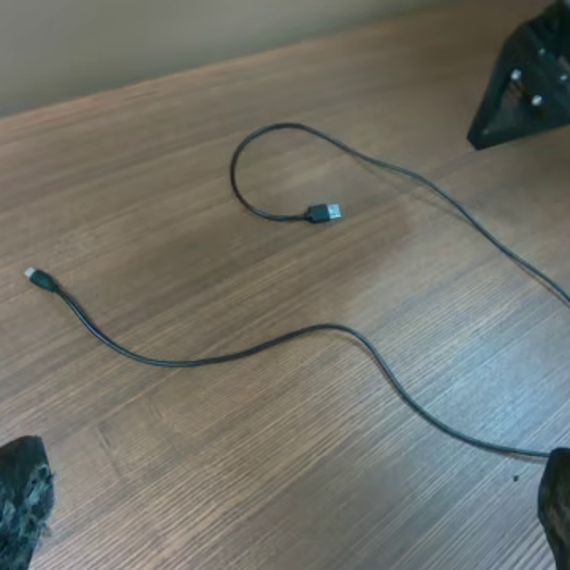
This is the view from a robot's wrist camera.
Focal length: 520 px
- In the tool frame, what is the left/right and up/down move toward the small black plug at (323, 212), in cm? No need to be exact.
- It's 2 centimeters right and 7 centimeters down.
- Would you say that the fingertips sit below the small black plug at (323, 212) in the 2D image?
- Yes.
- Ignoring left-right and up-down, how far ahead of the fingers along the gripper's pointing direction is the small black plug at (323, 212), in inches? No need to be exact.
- About 15 inches.
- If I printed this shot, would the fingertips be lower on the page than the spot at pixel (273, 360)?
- Yes.
